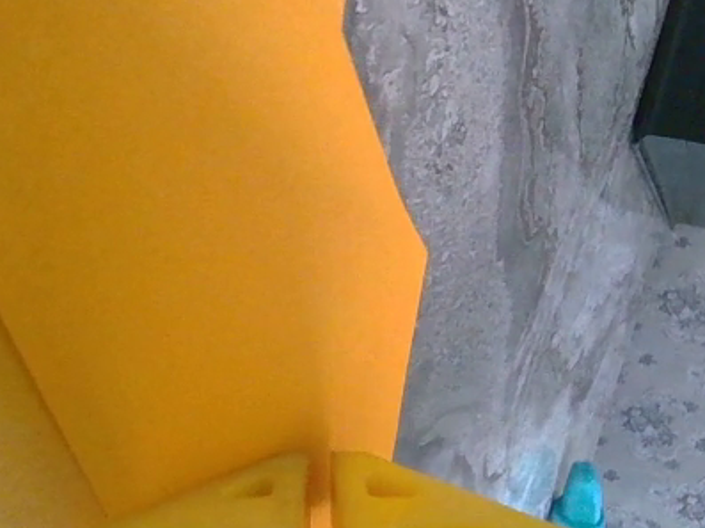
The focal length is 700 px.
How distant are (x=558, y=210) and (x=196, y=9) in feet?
0.68

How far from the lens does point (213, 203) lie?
0.07m

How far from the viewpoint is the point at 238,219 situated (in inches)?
2.93

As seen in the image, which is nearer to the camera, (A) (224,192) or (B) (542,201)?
(A) (224,192)

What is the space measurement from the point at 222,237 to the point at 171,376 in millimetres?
16

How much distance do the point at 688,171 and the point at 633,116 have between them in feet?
0.27

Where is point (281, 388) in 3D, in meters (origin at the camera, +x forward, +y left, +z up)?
(0.086, 0.009, -0.015)

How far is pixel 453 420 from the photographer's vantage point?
21.3 cm

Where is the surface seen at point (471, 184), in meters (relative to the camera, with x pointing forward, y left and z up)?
(0.168, -0.028, 0.019)

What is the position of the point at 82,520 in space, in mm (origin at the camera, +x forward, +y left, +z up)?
(84, 33, -31)

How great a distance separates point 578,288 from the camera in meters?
0.33

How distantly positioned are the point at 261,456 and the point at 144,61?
0.05 metres

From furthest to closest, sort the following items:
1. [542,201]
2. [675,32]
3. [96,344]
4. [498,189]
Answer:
[675,32]
[542,201]
[498,189]
[96,344]

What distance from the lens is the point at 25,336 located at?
0.06 meters

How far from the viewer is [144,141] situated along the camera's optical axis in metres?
0.06

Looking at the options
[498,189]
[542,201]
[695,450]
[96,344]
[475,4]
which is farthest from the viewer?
[695,450]

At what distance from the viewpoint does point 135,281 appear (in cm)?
6.8

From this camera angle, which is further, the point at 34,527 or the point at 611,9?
the point at 611,9

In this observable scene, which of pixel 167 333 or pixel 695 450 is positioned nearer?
pixel 167 333

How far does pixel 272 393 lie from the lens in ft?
0.28

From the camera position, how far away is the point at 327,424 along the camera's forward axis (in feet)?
0.31

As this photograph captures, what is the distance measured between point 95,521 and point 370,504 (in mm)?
34

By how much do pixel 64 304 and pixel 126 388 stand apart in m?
0.01
